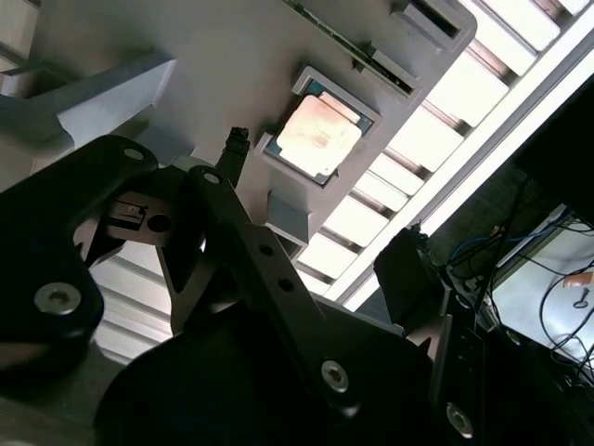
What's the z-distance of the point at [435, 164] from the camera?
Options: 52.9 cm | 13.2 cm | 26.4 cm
26.4 cm
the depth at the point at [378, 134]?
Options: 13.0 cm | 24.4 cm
24.4 cm
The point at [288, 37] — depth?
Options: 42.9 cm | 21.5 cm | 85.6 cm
21.5 cm
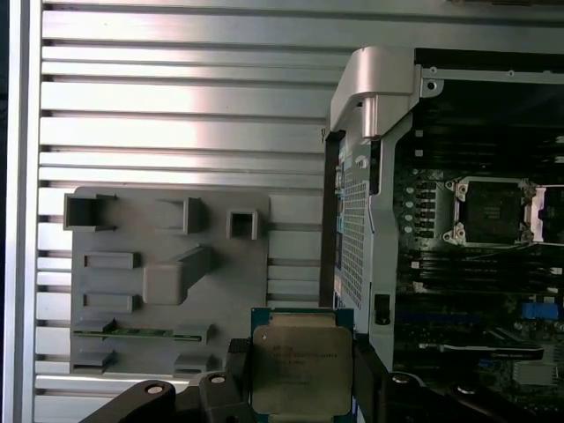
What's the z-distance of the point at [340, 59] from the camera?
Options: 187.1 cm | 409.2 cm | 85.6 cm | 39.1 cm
39.1 cm
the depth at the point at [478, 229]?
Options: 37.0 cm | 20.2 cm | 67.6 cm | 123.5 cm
37.0 cm
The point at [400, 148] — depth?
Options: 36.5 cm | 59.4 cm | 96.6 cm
36.5 cm
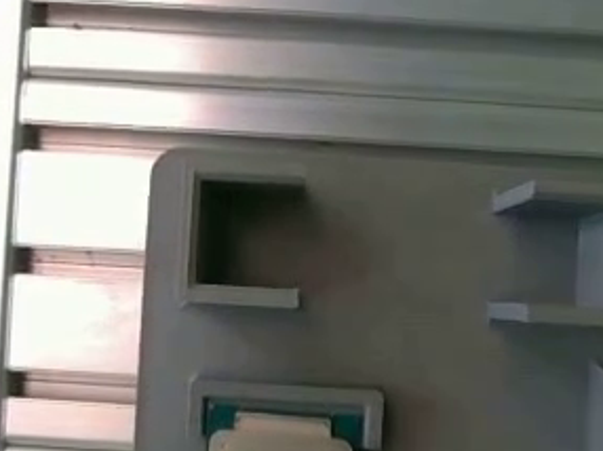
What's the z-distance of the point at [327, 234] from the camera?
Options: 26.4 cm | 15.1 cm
26.4 cm
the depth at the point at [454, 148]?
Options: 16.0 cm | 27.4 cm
27.4 cm
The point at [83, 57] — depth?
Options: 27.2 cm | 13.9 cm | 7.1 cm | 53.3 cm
27.2 cm
